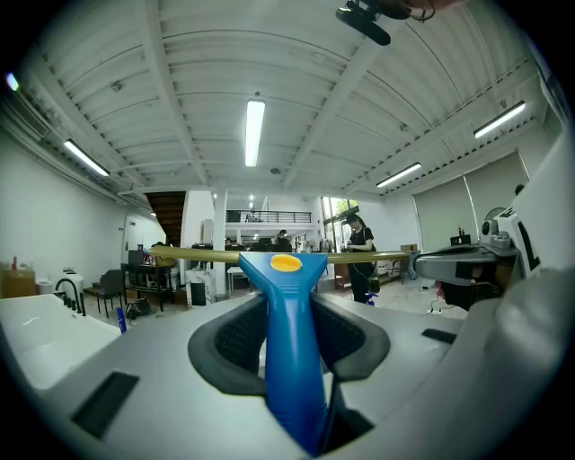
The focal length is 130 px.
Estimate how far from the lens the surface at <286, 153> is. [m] Looking through the camera, the surface at <286, 153> is about 2.52 m away.
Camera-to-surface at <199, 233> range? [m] The surface at <199, 233> sits 3.84 m from the camera.
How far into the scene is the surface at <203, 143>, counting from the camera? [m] The range from the camera to the surface at <203, 143> is 1.99 m.
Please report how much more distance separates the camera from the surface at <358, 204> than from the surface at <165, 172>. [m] Subtracting the depth of the surface at <165, 172> from that of the surface at <358, 204> gives 3.25 m.
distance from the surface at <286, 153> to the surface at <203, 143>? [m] Between the surface at <286, 153> and the surface at <203, 143>, the distance is 1.56 m.
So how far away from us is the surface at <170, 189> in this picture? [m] The estimated depth of the surface at <170, 189> from the camera is 2.86 m.
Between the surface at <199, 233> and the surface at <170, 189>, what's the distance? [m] The surface at <199, 233> and the surface at <170, 189> are 1.56 m apart.
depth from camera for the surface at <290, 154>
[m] From the lens, the surface at <290, 154> is about 2.55 m away.
